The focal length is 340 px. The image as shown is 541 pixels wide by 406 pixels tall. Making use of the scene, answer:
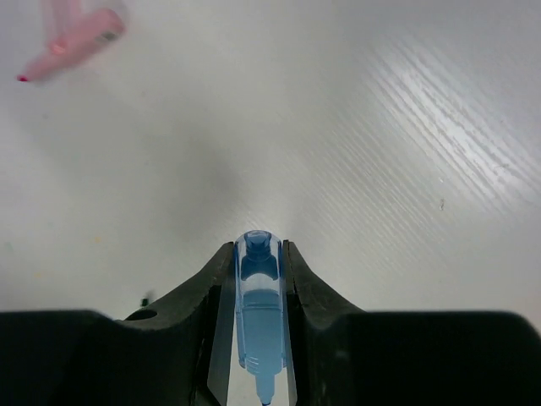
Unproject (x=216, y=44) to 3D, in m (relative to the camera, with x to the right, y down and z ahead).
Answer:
(-0.035, -0.102, 0.212)

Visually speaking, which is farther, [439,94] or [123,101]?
[123,101]

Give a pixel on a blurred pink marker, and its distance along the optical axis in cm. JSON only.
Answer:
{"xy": [74, 44], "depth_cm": 21.7}

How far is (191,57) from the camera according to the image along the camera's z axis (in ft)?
0.711

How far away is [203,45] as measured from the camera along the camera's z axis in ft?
0.700

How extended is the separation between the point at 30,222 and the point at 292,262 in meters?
0.265

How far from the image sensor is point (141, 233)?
260 millimetres

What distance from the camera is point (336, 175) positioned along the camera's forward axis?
0.220 metres

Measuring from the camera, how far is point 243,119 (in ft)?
0.727

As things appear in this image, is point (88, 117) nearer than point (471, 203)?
No

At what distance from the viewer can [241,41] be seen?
0.208m

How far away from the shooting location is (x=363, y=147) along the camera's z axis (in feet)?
0.698

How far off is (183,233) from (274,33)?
152 millimetres

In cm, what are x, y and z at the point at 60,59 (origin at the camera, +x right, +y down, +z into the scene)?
(-14.4, -9.9, 22.5)

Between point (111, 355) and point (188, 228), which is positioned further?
point (188, 228)

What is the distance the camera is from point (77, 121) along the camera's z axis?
24.3 centimetres

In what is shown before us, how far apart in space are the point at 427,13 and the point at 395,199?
0.109 metres

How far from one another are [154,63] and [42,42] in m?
0.085
